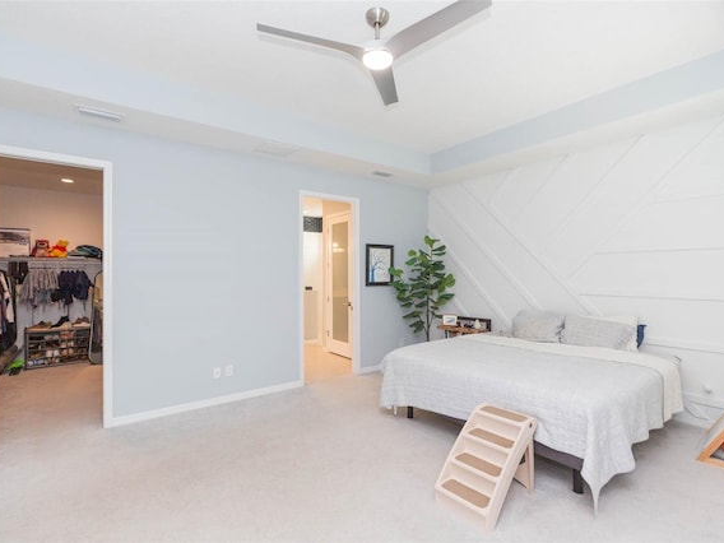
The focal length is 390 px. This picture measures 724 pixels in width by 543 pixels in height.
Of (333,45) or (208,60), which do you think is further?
(208,60)

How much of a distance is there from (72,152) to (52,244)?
364cm

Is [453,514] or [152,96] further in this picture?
[152,96]

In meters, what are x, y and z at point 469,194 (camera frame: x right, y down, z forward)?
(1.45, -1.04, 5.18)

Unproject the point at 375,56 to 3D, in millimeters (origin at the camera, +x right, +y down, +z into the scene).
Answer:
(75, -1159, 2094)

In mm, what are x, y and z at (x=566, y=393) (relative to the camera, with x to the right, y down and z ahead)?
(1255, 745, 2342)

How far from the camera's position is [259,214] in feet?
14.0

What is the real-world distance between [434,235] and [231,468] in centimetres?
411

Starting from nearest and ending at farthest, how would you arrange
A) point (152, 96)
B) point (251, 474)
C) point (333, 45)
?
1. point (333, 45)
2. point (251, 474)
3. point (152, 96)

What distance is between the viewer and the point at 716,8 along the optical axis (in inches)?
89.6

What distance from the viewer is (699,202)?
3.24 metres

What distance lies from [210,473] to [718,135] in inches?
185

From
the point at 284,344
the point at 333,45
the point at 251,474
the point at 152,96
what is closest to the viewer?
the point at 333,45

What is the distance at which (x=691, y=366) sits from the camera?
3.29 meters

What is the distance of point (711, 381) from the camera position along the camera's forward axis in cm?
318

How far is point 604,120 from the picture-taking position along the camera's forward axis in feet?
10.9

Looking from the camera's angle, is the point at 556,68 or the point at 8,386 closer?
the point at 556,68

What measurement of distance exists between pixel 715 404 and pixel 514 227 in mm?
2484

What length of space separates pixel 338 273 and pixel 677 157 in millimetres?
4513

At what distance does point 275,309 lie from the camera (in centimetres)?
438

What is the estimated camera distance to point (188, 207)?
3817 millimetres

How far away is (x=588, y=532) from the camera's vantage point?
196 cm

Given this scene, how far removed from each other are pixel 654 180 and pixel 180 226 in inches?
175
